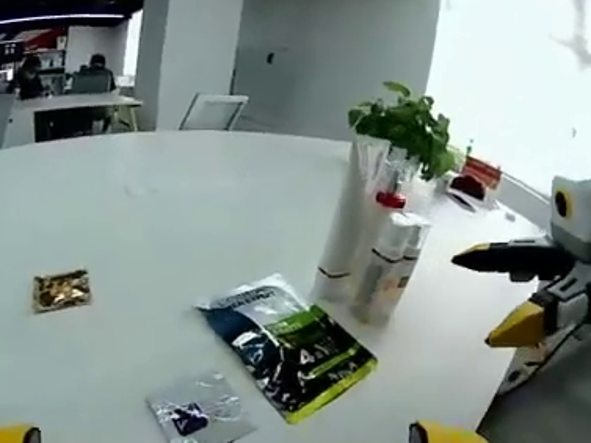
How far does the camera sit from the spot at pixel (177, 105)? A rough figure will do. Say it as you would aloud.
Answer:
Two hundred seventy-one centimetres
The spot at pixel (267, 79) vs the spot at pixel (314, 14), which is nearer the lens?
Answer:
The spot at pixel (314, 14)
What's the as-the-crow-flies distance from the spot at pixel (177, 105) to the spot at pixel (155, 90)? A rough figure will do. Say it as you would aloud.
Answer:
Twenty-five centimetres
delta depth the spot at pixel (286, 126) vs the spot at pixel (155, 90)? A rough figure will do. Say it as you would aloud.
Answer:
Eighty-three centimetres
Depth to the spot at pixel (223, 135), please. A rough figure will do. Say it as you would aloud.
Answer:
One hundred eighteen centimetres
